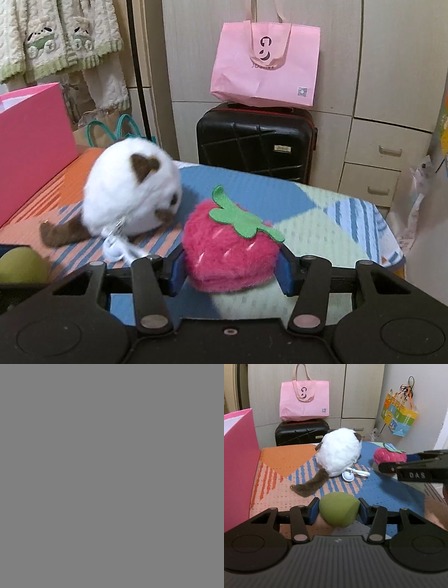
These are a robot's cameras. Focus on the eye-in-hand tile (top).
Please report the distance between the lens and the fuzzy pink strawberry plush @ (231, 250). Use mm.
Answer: From where the picture was taken, the fuzzy pink strawberry plush @ (231, 250) is about 118 millimetres away.
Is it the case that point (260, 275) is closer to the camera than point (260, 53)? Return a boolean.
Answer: True
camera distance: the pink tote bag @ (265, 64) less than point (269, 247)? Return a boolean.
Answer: False
